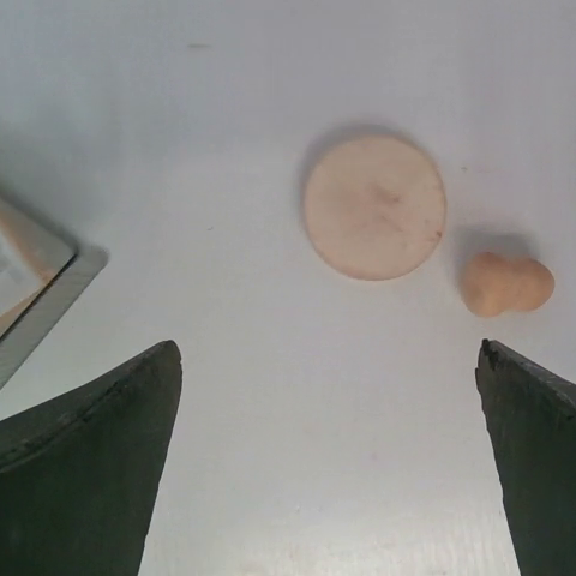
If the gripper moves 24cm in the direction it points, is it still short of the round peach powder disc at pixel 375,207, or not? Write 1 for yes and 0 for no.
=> 0
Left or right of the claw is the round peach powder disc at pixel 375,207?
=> That's right.
